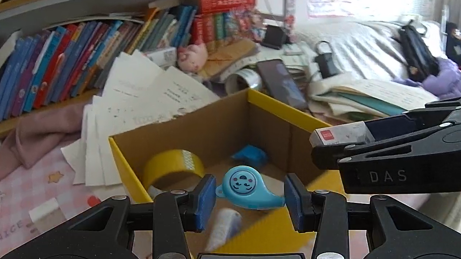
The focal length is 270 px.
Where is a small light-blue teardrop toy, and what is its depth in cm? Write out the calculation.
Position in the image: (249, 187)
Edges: (223, 176), (282, 206)
Span in pixels = sqrt((282 - 223)^2 + (206 - 176)^2) = 66 px
Real span ≈ 3.7 cm
Distance from the camera = focal length * real span / span in pixels = 270 * 3.7 / 66 = 15.1 cm
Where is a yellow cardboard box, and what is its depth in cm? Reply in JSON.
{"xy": [277, 104], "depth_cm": 40.1}
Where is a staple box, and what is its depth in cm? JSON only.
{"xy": [342, 135], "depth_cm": 21.6}
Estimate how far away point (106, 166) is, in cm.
41.6
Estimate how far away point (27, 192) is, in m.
0.345
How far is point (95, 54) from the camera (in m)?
0.608
